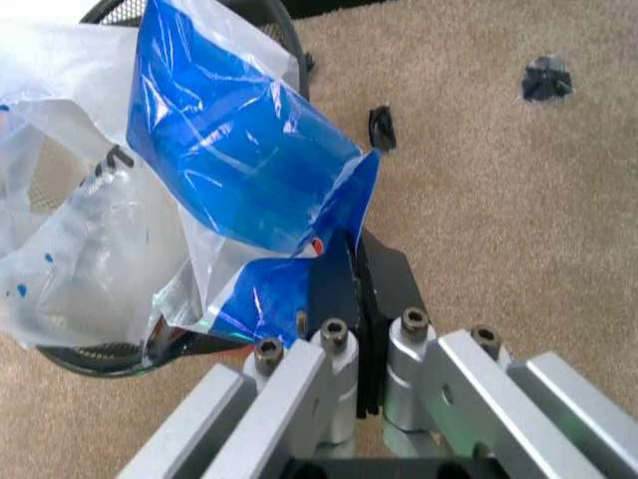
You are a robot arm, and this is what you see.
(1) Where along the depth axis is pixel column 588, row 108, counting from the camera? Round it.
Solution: 41 cm
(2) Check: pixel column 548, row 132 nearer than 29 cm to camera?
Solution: No
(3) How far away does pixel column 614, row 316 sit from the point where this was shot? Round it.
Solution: 35 cm
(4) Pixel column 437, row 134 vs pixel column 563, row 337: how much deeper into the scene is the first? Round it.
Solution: 9 cm
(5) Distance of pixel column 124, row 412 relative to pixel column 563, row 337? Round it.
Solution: 56 cm
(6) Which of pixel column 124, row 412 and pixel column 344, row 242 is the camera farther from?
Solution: Pixel column 124, row 412
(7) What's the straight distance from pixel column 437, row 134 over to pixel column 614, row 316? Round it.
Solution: 25 cm
